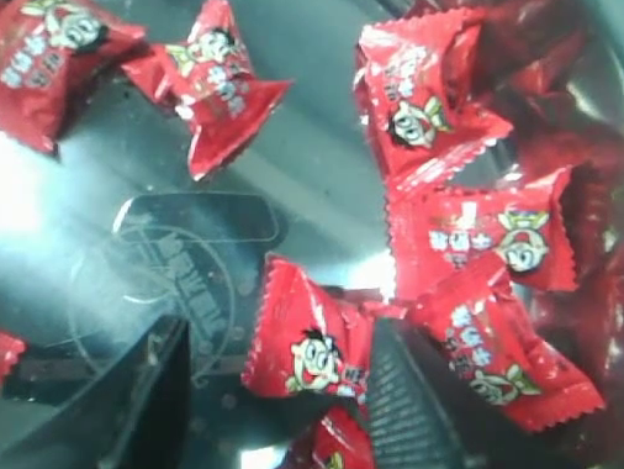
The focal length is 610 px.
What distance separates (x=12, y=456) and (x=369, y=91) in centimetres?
9.8

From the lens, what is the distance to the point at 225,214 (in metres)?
0.141

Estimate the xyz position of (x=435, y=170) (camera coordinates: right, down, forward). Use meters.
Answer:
(0.028, -0.014, 0.136)

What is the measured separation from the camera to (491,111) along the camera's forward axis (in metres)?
0.139

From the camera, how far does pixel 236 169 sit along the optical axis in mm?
141

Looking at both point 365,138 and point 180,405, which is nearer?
point 180,405

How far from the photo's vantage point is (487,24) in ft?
0.437

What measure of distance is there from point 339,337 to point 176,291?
0.039 m

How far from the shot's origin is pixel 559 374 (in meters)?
0.133

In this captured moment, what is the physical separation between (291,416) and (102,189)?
68 mm

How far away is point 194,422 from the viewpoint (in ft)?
0.468

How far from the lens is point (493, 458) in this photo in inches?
2.91

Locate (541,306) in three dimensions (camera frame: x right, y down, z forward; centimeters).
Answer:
(5.3, 1.6, 14.5)

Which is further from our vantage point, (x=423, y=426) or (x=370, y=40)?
(x=370, y=40)

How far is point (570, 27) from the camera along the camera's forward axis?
0.122 metres

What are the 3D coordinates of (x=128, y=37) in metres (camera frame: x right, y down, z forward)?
(-0.040, -0.043, 0.131)

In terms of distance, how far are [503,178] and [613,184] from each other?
0.023 m

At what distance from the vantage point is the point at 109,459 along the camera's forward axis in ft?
0.230

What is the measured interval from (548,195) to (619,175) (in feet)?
0.046

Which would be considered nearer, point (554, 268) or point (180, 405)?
point (180, 405)

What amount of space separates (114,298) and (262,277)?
3.4 cm
